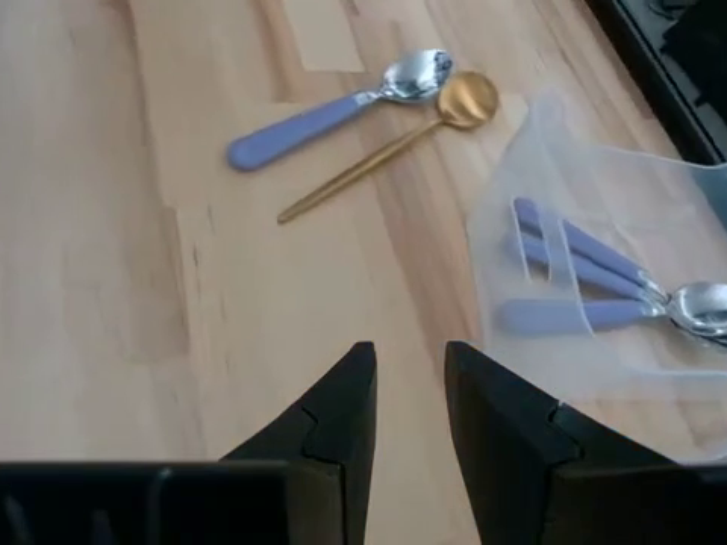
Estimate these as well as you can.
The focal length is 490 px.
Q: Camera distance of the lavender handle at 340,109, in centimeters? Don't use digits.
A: Twenty-eight centimetres
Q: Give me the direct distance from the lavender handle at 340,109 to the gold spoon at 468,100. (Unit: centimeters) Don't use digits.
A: Nine centimetres
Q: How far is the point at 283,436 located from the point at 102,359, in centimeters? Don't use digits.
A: Sixteen centimetres
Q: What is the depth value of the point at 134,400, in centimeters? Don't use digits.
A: Nineteen centimetres
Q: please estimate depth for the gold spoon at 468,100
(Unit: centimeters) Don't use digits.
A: Thirty-one centimetres
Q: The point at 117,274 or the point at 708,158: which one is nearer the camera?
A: The point at 117,274
